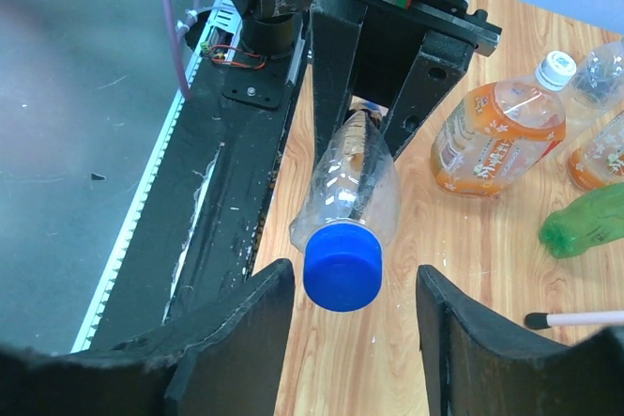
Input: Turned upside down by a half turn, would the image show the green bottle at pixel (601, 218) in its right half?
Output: no
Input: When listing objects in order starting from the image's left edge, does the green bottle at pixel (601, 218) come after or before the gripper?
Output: after
